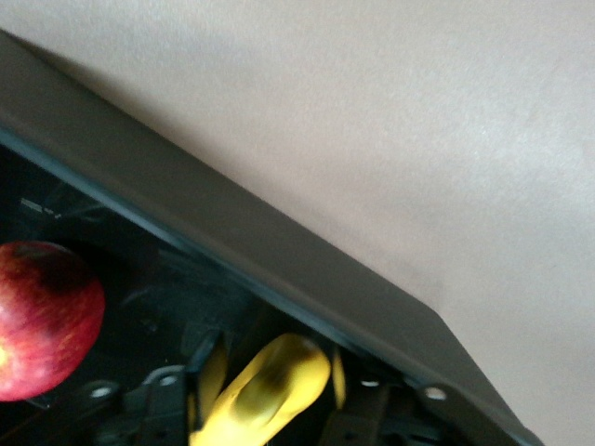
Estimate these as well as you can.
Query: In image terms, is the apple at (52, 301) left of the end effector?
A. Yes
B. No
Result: A. Yes
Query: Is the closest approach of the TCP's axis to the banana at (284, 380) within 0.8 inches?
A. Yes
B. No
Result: A. Yes
